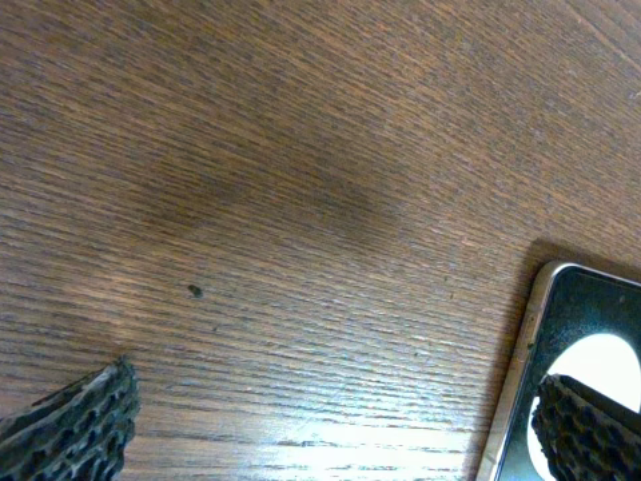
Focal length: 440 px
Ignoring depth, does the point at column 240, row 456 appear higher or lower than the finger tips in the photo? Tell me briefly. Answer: The point at column 240, row 456 is lower in the photo.
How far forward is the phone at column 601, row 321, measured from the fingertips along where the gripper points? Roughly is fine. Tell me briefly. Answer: 50 mm.
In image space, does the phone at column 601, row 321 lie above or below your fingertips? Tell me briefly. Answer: The phone at column 601, row 321 appears above the fingertips in the picture.
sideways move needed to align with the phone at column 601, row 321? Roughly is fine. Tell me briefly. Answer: Maybe 89 mm right.
